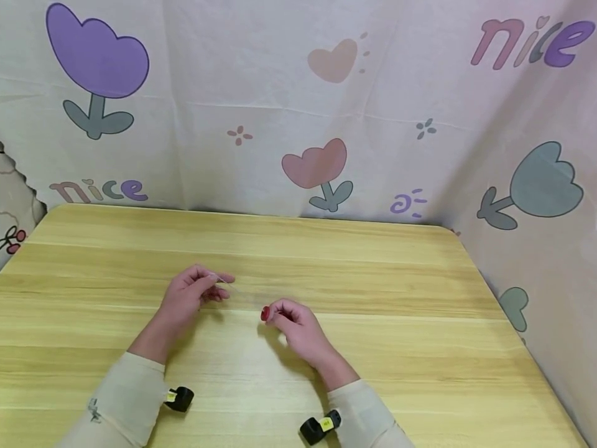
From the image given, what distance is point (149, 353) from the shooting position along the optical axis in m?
0.372

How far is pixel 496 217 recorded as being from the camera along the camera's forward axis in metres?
0.663

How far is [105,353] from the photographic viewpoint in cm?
43.3

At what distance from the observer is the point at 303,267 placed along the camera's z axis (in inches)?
24.35

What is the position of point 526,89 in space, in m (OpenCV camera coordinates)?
(0.406, -0.268, 0.553)

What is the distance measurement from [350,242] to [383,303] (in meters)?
0.177

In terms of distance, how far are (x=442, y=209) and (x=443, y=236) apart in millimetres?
80

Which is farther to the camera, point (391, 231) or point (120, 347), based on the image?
point (391, 231)

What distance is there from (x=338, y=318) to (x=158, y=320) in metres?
0.320

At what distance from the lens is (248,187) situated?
0.660m

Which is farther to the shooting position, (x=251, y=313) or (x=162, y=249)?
(x=162, y=249)

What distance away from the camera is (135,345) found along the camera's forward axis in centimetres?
37.1

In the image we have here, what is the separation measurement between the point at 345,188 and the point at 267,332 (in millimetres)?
408

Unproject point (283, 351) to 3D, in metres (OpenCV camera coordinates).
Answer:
(-0.026, 0.241, 0.490)

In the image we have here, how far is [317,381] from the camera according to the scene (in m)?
0.468

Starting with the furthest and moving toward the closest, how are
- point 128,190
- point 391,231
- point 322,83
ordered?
point 391,231
point 128,190
point 322,83

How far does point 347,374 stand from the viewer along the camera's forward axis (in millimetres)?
424

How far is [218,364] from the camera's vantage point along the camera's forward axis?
460 millimetres

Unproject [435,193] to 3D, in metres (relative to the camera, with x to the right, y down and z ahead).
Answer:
(0.337, -0.085, 0.748)

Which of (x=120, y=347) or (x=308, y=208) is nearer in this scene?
(x=120, y=347)

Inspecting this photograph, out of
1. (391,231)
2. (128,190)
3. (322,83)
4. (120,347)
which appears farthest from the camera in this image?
(391,231)

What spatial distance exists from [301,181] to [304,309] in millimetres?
317

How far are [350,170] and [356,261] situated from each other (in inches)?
9.12
